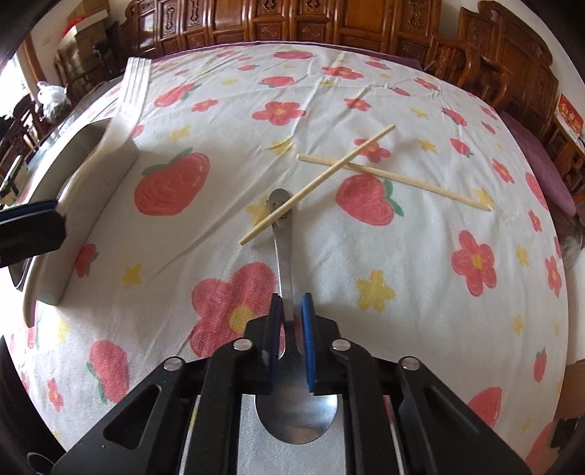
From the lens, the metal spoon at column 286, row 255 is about 14.0 centimetres away.
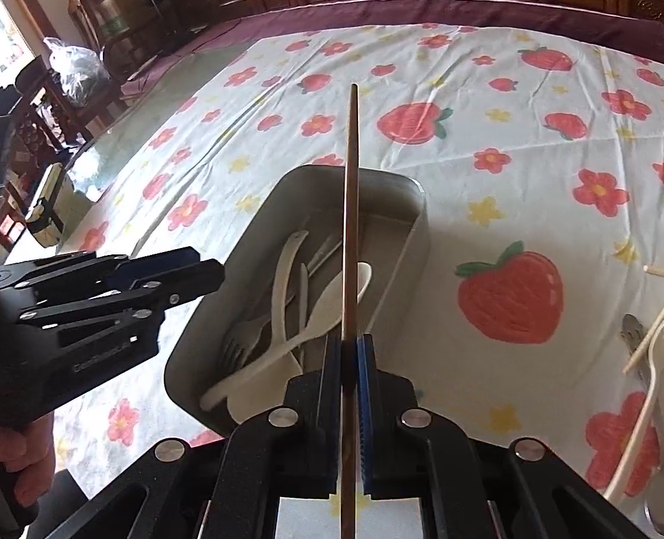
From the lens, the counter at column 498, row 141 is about 31.9 centimetres away.
